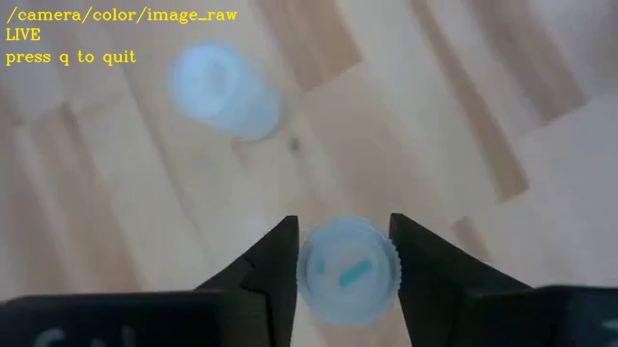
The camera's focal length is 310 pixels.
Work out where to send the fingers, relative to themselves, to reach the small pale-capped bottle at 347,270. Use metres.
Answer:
Right: 0.00 m, down: 0.00 m and back: 0.02 m.
